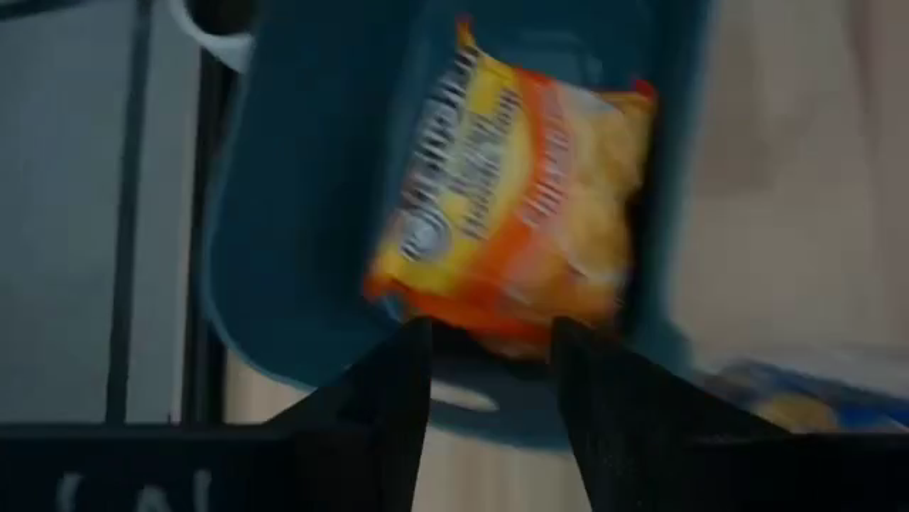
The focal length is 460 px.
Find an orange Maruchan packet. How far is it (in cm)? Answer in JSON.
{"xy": [503, 255], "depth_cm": 19.1}
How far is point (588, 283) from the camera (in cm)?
18.7
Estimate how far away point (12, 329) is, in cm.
33.8
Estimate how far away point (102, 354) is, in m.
0.319
